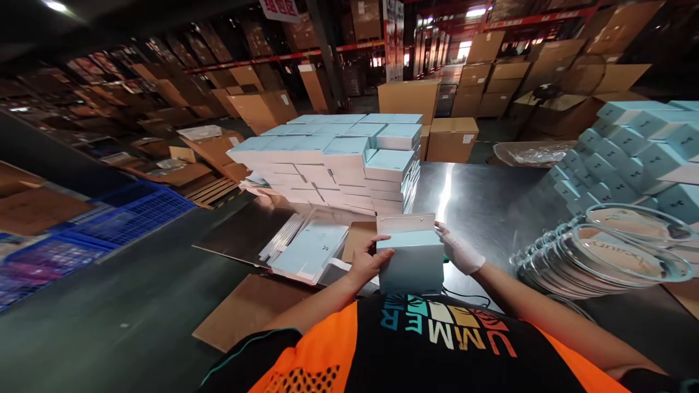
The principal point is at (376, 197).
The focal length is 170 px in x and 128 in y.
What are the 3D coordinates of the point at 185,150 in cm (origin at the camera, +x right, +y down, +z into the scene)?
(-262.8, -86.6, 239.3)

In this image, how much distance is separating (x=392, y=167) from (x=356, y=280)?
435mm

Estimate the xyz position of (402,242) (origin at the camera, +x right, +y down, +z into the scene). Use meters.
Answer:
(0.056, 0.122, 0.360)

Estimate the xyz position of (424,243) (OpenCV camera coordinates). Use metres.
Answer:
(0.099, 0.121, 0.353)

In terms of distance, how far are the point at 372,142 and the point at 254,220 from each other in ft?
3.963

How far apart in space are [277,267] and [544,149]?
7.986 ft

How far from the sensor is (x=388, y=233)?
1.305ft

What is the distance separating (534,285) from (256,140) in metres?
1.289

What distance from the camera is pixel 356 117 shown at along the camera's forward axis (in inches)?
34.63

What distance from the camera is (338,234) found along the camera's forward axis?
2.579 feet

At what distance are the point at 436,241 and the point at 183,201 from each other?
127.94 inches

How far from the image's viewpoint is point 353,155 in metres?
0.549

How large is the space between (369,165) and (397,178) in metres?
0.121

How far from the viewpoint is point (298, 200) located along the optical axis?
1020 mm

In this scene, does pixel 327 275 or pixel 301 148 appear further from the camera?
pixel 327 275

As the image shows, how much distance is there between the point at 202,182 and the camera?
275.0cm

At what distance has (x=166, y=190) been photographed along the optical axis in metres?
2.032

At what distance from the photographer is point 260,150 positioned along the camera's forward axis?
2.134 ft

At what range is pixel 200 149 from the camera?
2.078 meters
